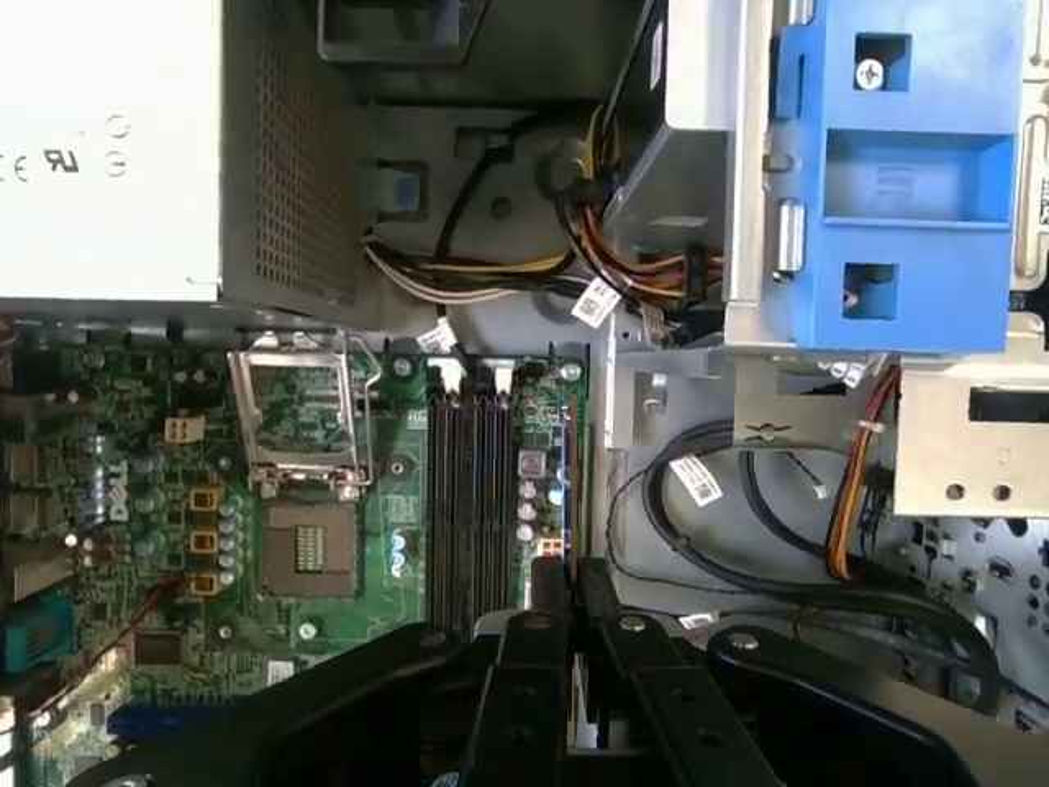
### Tell me if the square processor socket at column 312, row 545 would slide into a 1 inch opening without touching the sides. True or false?
false

